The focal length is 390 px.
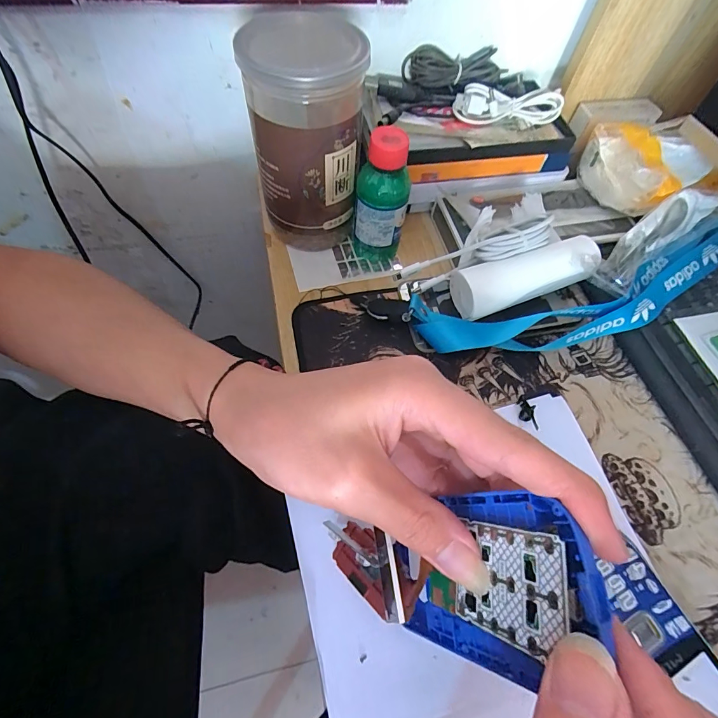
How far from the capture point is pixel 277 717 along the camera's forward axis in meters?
0.780

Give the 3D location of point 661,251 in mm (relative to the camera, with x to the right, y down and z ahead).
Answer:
(260, -93, 331)

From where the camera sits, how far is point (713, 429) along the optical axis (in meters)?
0.269

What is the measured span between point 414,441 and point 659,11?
41.5 cm

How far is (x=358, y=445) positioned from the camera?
0.149 m

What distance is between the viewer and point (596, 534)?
4.63 inches

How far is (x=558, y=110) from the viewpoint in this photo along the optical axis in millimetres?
339

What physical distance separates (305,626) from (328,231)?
86.5 cm

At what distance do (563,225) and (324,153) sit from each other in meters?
0.225

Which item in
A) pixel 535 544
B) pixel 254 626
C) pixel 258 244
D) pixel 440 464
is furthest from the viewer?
pixel 254 626

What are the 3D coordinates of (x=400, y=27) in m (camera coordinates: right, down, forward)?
(0.033, -0.263, 0.306)

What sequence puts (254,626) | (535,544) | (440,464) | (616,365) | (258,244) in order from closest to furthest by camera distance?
(535,544) < (440,464) < (616,365) < (258,244) < (254,626)

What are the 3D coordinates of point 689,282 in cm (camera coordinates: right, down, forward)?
(27.5, -6.4, 32.1)

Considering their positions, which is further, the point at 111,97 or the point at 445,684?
the point at 111,97

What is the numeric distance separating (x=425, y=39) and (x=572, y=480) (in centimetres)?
36.5

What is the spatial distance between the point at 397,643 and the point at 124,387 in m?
0.211

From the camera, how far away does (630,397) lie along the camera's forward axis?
0.296m

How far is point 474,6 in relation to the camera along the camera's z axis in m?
0.321

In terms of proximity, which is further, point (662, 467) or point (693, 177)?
point (693, 177)

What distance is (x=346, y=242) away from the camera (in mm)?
347

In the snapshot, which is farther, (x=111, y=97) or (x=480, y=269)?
(x=111, y=97)

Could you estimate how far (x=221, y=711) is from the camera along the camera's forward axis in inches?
30.70

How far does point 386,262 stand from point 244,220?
20.1 cm
